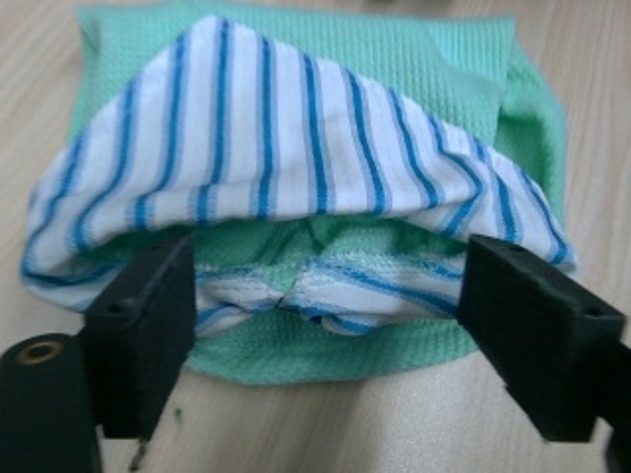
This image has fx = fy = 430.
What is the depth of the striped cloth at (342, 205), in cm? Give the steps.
True size ~ 13.9 cm
Endpoints: (69, 146), (573, 256)
Apparent size = sqrt((573 - 69)**2 + (256 - 146)**2) = 516 px
Distance from the camera = focal length * true size / apparent size = 430 * 13.9 / 516 = 11.6 cm
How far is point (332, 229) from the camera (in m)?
0.115
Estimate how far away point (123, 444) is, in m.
0.122
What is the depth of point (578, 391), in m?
0.067
